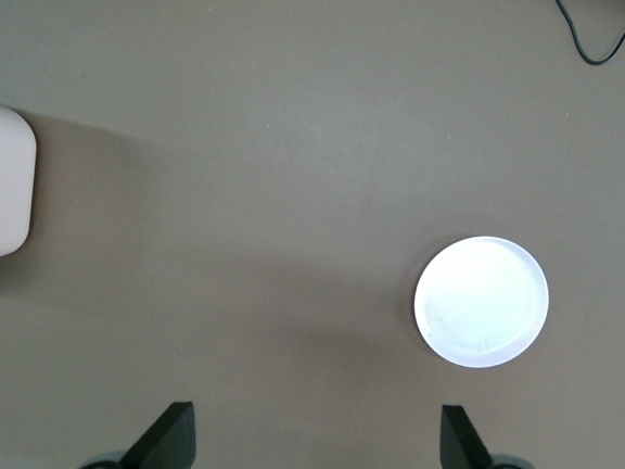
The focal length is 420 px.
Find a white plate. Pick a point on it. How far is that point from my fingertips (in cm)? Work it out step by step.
Where the fingertips would meet: at (322, 415), depth ≈ 16.4 cm
White plate: at (481, 301), depth ≈ 59.1 cm
Ahead = object depth − fingertip depth = 59.1 − 16.4 = 42.7 cm
Right of the fingertips ≈ 19.6 cm
Down from the fingertips ≈ -0.5 cm
Distance = √(ahead² + right² + down²) = √(42.7² + 19.6² + (-0.5)²) = 47.0 cm
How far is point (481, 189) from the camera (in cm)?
57.3
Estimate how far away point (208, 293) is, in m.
0.59
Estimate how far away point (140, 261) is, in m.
0.59
